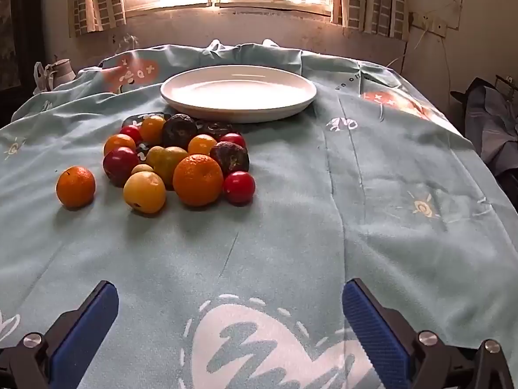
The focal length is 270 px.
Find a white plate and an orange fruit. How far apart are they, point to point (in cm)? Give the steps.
White plate: at (233, 93), depth ~ 44.4 cm
Orange fruit: at (196, 181), depth ~ 22.9 cm
Difference in the image plane ~ 17.6 cm
Depth difference = 44.4 - 22.9 = 21.5 cm
Straight-line distance = sqrt(difference in the image plane**2 + depth difference**2) = sqrt(17.6**2 + 21.5**2) = 27.8 cm
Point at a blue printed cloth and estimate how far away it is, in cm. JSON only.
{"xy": [231, 353], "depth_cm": 13.8}
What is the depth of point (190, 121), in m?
0.31
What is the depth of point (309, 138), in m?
0.32
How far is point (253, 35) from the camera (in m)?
1.07
